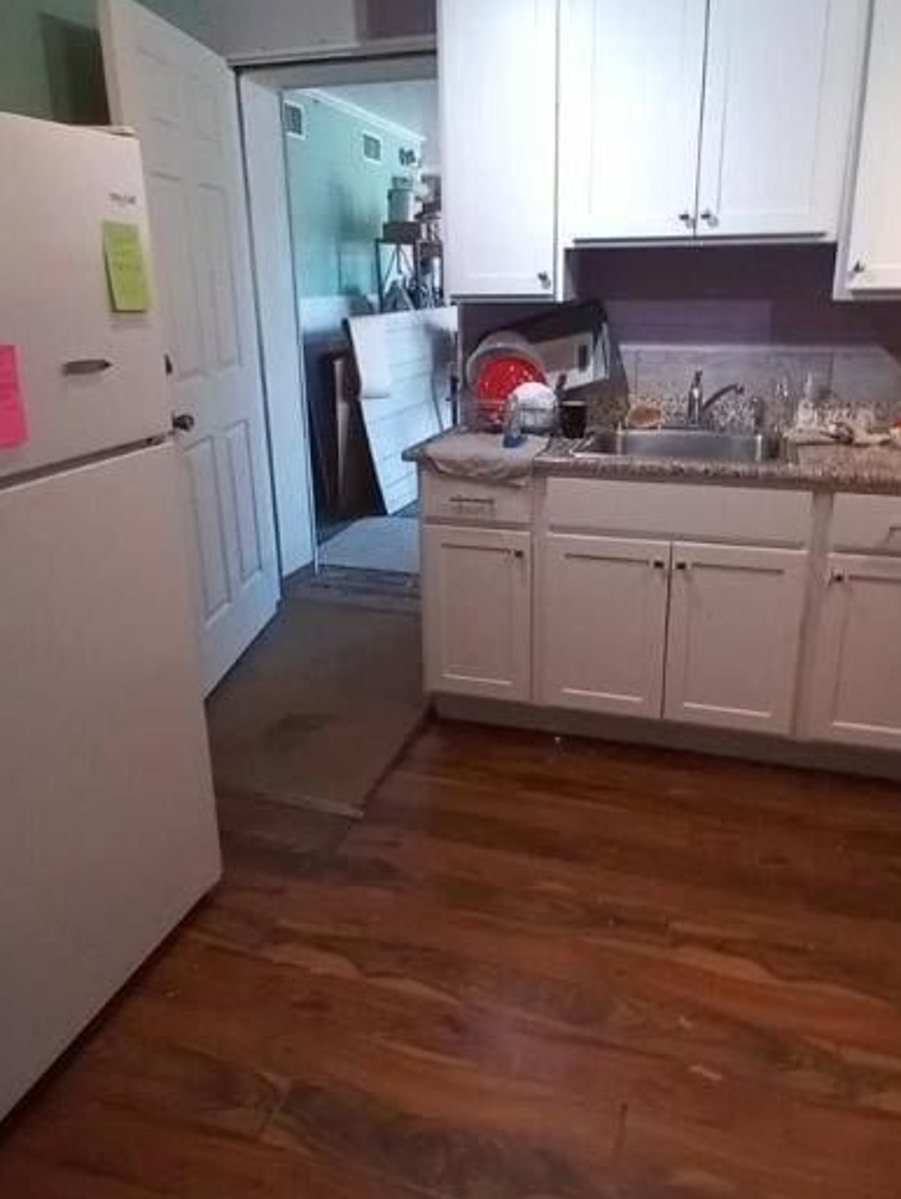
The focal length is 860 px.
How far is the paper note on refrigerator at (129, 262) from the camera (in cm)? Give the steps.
Edge pixels: (121, 221), (132, 317)
Real span ≈ 17.6 cm
Span in pixels = √((132 - 121)² + (317 - 221)²) = 97 px
Distance = focal length × real span / span in pixels = 860 × 17.6 / 97 = 156.0 cm
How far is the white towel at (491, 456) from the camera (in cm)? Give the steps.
Edge pixels: (416, 449), (540, 456)
Real span ≈ 35.0 cm
Span in pixels = √((540 - 416)² + (456 - 449)²) = 124 px
Distance = focal length × real span / span in pixels = 860 × 35.0 / 124 = 242.7 cm
